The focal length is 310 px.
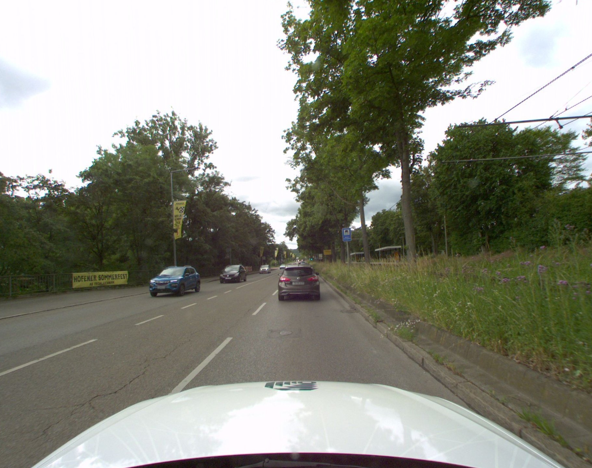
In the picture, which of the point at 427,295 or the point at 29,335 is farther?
the point at 29,335

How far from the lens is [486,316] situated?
4107 mm

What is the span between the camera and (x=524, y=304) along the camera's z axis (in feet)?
11.9

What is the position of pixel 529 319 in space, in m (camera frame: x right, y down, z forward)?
(2.52, 0.92, 3.42)

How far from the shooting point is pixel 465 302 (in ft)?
15.1

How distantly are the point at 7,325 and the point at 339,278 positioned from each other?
51.8 feet

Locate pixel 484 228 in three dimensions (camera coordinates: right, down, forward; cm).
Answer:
(1790, -42, 3075)

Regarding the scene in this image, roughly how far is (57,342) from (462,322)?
24.2ft

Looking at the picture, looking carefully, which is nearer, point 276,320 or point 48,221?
point 276,320

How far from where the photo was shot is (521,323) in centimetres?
359

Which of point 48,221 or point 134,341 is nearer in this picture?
point 134,341

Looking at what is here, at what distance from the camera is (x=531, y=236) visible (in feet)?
79.9

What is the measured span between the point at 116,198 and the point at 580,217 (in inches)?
1318

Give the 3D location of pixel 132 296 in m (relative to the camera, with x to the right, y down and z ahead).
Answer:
(-8.44, 3.18, 15.64)

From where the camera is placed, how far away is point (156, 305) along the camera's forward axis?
471 inches

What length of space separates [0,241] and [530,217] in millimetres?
39842

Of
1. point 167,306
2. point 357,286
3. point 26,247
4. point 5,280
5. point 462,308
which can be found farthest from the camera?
point 26,247

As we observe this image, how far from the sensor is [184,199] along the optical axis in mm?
32297

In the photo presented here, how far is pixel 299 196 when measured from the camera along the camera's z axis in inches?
907

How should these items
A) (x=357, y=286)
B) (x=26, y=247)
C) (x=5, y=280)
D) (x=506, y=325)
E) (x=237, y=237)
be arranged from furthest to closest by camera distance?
(x=237, y=237) > (x=26, y=247) > (x=5, y=280) > (x=357, y=286) > (x=506, y=325)

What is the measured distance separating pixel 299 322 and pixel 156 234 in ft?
80.0

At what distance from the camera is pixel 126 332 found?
6997 mm

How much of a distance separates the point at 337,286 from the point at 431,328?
11872 mm
